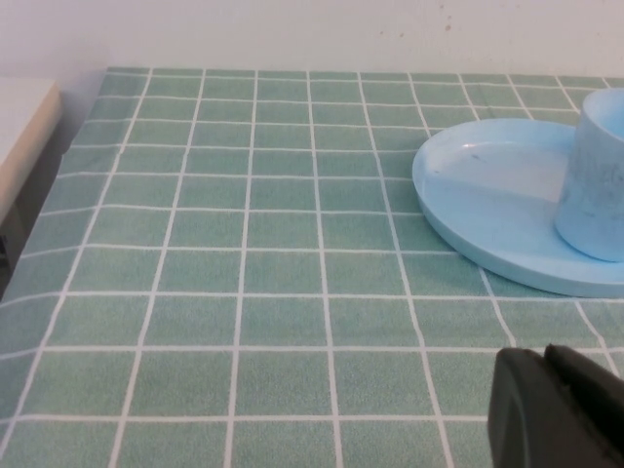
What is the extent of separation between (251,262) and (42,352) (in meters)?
0.13

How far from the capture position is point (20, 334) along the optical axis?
33.3 cm

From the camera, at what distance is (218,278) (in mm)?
374

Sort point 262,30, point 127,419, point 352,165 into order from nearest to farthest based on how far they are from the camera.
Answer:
1. point 127,419
2. point 352,165
3. point 262,30

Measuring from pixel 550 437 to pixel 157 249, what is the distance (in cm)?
33.8

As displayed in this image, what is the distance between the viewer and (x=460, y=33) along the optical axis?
590 millimetres

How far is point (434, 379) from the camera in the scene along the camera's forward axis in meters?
0.33

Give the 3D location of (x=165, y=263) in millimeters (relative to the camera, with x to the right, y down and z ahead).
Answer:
(-95, 15, 381)

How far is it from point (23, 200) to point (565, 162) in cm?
44.7

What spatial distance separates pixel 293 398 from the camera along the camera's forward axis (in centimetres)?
31.5

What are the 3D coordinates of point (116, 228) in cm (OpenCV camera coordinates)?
(-13.4, -0.8, 40.3)

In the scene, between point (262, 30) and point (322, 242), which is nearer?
point (322, 242)

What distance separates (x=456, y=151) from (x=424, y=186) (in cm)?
6.6

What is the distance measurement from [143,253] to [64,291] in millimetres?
52

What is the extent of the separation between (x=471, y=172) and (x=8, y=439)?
362 millimetres

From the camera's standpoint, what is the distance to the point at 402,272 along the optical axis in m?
0.39

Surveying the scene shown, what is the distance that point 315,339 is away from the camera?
34.3 cm

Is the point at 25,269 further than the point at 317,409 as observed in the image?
Yes

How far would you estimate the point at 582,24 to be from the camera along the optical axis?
0.59 m

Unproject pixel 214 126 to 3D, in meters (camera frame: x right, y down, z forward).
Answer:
(-0.086, -0.098, 0.512)

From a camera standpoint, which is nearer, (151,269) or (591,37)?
(151,269)

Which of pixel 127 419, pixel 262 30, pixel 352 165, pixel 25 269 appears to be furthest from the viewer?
pixel 262 30

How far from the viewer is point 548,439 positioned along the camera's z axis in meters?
0.08
